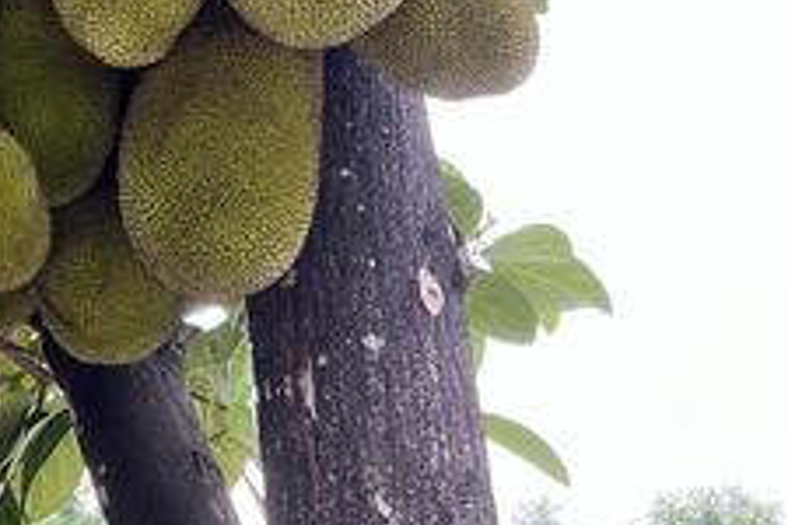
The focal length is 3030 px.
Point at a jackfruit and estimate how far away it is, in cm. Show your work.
Pixel: (222, 162)
Opposite edges: (201, 302), (239, 22)
Size in the image = sqrt((239 - 201)**2 + (302 - 22)**2) = 283 px
True size ~ 32.0 cm
Distance from the camera = focal length * true size / size in the image = 3030 * 32.0 / 283 = 342.6 cm
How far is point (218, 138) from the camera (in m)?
3.431
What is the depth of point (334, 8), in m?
3.369
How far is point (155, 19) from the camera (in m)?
3.470
